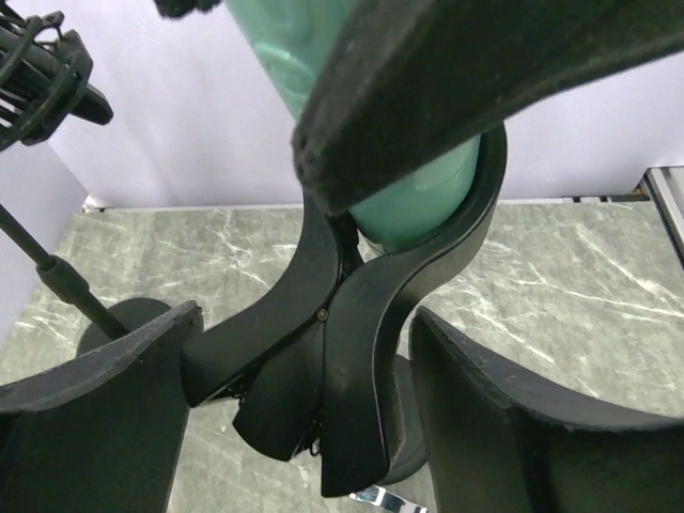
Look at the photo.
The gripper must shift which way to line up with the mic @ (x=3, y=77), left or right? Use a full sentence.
To grasp the mic @ (x=3, y=77), the jaws have to slide left.
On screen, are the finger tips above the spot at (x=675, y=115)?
No.
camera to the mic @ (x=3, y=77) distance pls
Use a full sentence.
The camera depth at the mic @ (x=3, y=77) is 0.217 meters.
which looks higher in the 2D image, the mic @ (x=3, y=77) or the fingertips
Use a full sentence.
In the 2D image, the mic @ (x=3, y=77) appears higher than the fingertips.
